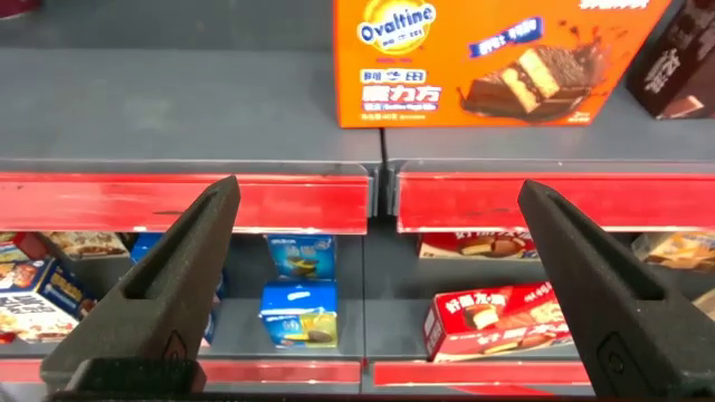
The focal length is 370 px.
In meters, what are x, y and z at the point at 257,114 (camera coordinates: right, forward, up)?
(-0.070, 0.264, 0.061)

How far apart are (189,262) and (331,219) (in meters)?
0.158

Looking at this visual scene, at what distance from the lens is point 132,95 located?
0.281 meters

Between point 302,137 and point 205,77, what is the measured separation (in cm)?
11.4

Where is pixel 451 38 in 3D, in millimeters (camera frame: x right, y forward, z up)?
(53, 201, 89)

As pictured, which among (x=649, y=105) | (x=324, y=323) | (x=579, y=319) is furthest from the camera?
(x=324, y=323)

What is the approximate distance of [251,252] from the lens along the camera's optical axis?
0.630 metres

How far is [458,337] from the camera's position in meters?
0.453

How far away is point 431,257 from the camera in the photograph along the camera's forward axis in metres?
0.630

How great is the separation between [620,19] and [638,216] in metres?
0.120

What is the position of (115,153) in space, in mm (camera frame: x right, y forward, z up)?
(-157, 241, 31)

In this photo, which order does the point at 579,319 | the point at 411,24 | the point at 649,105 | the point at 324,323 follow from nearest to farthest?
the point at 579,319
the point at 411,24
the point at 649,105
the point at 324,323

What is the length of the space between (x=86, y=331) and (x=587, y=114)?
0.910ft

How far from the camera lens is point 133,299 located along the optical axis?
0.253 feet

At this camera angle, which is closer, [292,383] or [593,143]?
[593,143]

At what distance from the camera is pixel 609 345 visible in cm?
8.0

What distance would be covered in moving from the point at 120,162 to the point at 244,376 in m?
0.427

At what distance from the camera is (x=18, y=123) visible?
26.2 centimetres

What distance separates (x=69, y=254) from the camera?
62.3cm

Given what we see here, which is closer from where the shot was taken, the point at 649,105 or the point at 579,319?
the point at 579,319

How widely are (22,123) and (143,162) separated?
0.108m

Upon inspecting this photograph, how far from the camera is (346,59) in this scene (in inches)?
8.20
